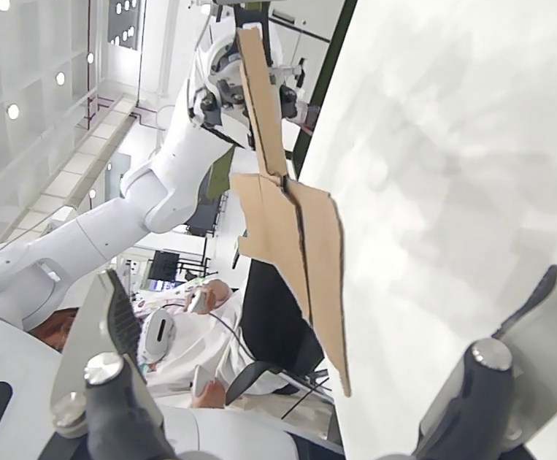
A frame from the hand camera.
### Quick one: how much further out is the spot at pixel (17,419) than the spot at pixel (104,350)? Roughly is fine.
Approx. 29 cm

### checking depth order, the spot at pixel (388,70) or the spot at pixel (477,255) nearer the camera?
The spot at pixel (477,255)

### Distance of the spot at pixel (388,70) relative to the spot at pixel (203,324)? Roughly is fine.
Approx. 84 cm

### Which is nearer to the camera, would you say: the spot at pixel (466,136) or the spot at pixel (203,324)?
The spot at pixel (466,136)

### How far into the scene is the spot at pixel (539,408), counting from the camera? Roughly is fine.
Approx. 6 cm

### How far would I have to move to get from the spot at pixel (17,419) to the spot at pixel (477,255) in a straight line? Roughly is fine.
Approx. 50 cm

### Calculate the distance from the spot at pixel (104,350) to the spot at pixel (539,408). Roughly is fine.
Approx. 10 cm

